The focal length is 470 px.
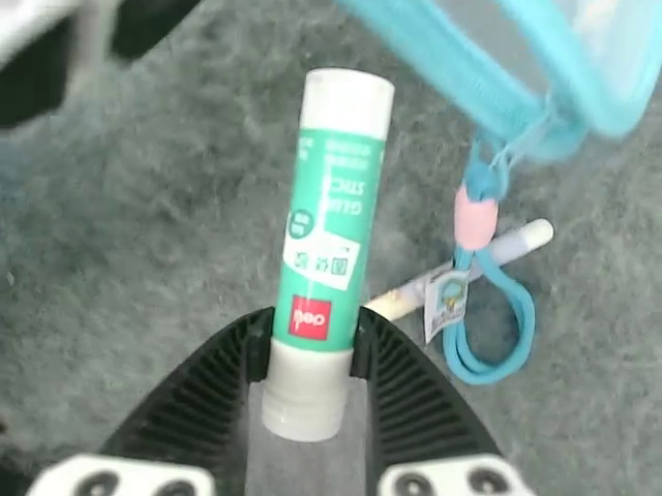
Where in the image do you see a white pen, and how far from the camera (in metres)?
[507,248], 0.217 metres

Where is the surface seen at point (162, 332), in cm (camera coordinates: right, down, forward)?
(-8.3, 3.9, 21.8)

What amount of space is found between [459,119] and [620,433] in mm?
188

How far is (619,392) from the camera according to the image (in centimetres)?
24.4

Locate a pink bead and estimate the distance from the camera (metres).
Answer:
[478, 220], 0.189 metres

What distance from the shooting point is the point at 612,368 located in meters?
0.241

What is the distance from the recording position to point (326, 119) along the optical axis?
0.358 ft

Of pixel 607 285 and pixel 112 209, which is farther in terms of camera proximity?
pixel 607 285

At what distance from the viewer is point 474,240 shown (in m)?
0.198

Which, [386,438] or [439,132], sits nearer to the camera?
[386,438]

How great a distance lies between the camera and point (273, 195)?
209 mm

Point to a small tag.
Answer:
(446, 299)

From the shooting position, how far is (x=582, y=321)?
235 mm

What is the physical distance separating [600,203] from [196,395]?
0.677ft

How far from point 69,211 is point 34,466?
127 mm

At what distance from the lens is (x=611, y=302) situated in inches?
9.20

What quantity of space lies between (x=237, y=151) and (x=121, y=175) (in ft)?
0.166

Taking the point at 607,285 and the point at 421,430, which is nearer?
the point at 421,430

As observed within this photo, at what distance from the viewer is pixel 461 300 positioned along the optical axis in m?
0.221

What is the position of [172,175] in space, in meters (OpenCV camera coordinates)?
(-0.073, -0.032, 0.203)

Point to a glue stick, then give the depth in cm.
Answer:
(330, 239), 11.2 cm
